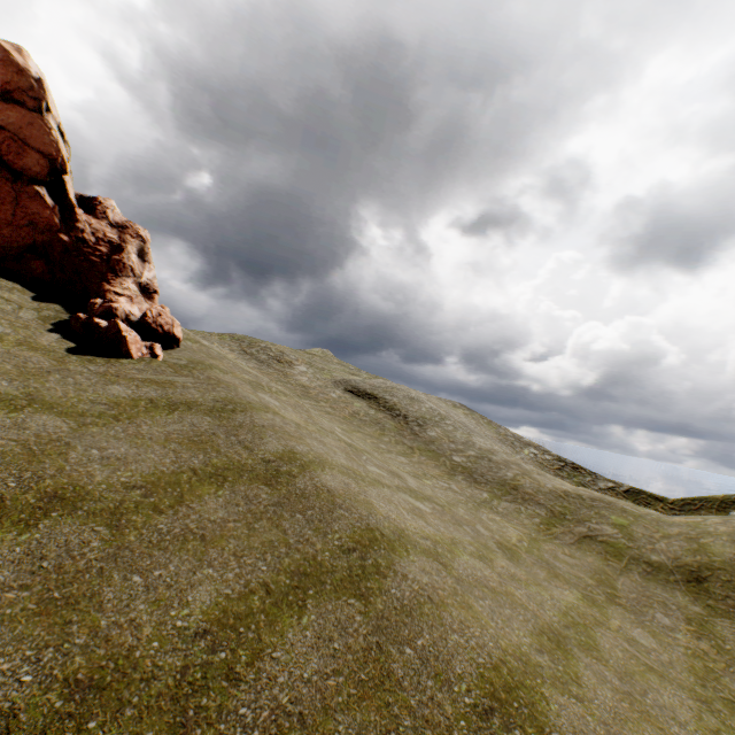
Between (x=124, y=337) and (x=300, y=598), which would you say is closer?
(x=300, y=598)

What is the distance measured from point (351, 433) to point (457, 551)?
555 inches

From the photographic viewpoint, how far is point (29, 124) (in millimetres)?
12930

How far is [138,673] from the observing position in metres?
4.43

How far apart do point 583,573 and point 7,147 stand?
2665 cm

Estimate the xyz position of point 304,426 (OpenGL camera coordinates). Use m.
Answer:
(-2.28, -2.16, -13.39)

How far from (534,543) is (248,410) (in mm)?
14257

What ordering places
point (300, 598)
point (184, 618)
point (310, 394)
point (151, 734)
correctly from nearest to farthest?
point (151, 734) < point (184, 618) < point (300, 598) < point (310, 394)

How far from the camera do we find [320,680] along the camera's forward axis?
16.4ft

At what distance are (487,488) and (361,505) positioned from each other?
15724 mm

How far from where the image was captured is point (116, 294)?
1428cm

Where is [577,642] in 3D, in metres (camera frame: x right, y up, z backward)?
(5.31, -6.97, -9.31)

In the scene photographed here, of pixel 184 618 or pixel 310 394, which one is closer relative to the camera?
pixel 184 618

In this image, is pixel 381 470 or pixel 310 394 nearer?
pixel 381 470

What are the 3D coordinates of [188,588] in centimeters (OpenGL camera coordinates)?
(-271, -336, -558)

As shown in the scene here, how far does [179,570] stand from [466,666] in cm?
482

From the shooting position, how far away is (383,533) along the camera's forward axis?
829cm

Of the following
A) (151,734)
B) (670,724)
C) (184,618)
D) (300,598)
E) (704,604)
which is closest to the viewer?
(151,734)

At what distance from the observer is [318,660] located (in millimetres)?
5215

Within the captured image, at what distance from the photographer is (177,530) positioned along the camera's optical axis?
21.1 feet

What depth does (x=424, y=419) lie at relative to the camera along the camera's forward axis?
1261 inches

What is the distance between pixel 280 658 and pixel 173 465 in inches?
178

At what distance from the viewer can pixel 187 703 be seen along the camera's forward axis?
14.2 feet
